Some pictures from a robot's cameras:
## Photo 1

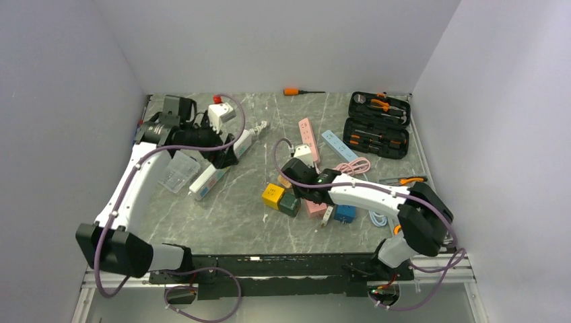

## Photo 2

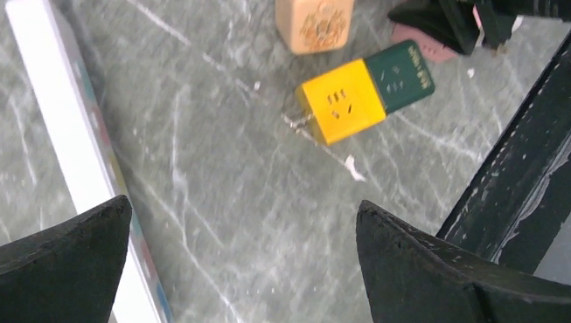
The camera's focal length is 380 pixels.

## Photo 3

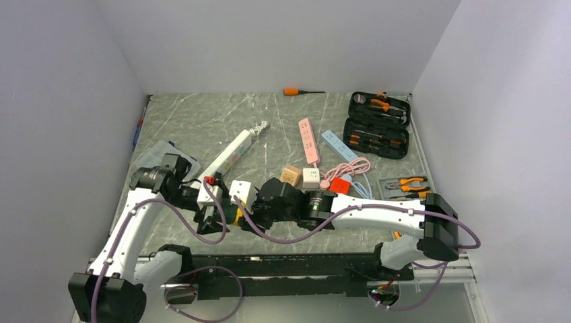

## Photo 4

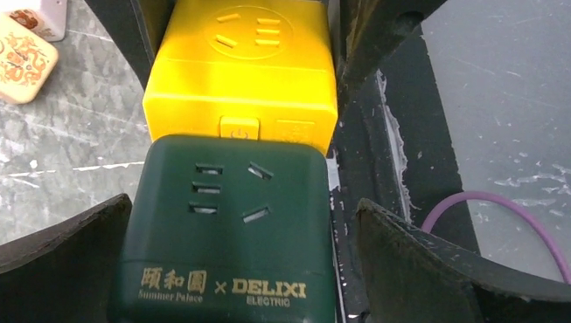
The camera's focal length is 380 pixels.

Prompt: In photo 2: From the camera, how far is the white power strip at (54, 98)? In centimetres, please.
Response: It's about 26.6 cm away.

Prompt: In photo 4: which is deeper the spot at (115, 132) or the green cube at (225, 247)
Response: The spot at (115, 132), it's more distant.

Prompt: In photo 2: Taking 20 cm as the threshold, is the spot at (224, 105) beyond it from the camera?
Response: Yes.

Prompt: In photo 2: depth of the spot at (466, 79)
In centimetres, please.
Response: The camera is 43.6 cm from the spot at (466, 79).

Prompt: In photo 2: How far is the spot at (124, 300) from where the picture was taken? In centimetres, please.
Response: 27.7 cm.

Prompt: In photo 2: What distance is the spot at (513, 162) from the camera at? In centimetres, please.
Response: Maybe 44.9 cm.

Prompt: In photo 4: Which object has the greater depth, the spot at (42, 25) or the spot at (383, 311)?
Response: It would be the spot at (42, 25).

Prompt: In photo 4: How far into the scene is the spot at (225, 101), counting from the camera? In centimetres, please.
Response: Depth: 10.9 cm.

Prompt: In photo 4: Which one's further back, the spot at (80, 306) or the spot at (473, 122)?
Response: The spot at (473, 122), by depth.

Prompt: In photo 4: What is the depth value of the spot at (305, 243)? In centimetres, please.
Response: Around 9.8 cm.

